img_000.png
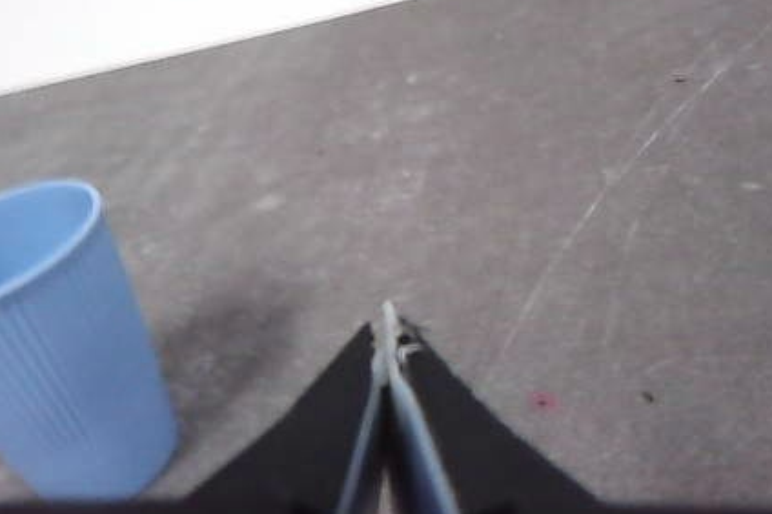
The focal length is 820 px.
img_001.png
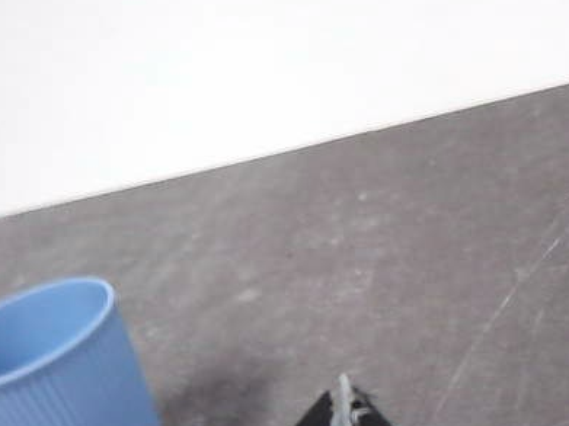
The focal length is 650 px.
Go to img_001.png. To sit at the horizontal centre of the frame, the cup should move right.
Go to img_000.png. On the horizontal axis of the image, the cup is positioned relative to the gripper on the left.
